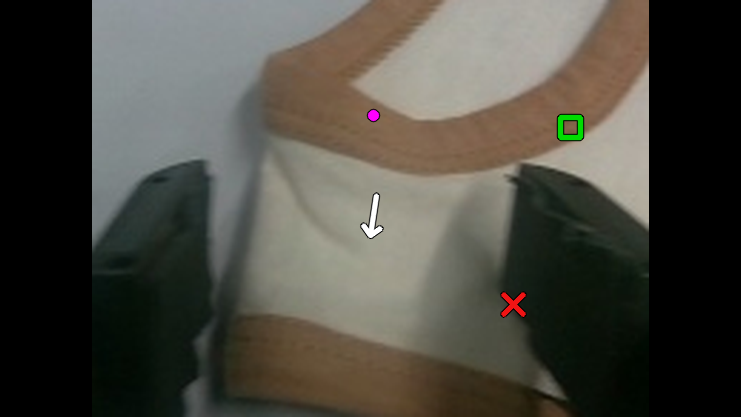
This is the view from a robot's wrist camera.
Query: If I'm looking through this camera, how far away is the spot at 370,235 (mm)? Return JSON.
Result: {"value_mm": 107}
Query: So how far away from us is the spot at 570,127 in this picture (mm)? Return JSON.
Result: {"value_mm": 120}
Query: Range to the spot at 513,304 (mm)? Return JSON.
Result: {"value_mm": 91}
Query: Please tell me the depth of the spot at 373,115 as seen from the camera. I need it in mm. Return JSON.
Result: {"value_mm": 115}
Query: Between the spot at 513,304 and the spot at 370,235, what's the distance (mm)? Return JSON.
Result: {"value_mm": 28}
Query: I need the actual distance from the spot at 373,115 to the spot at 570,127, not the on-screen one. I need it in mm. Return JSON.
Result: {"value_mm": 37}
